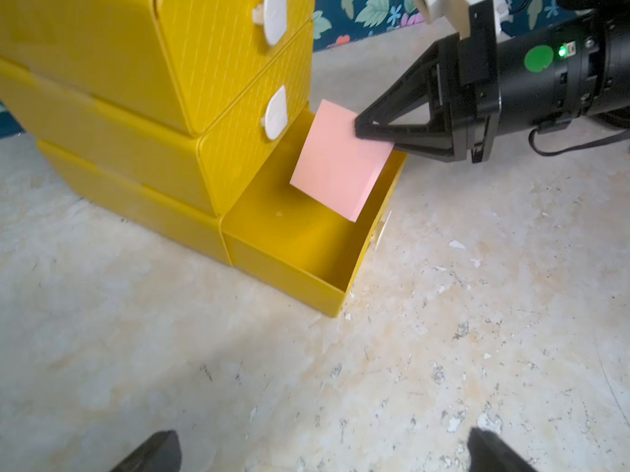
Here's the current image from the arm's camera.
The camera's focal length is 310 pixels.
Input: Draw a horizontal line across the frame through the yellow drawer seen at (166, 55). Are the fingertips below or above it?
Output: below
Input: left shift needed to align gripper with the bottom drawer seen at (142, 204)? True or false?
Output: true
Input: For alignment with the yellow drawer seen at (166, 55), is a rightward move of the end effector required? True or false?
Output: false
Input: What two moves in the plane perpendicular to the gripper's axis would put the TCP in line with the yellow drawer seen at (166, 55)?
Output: left: 8.0 cm, up: 10.9 cm
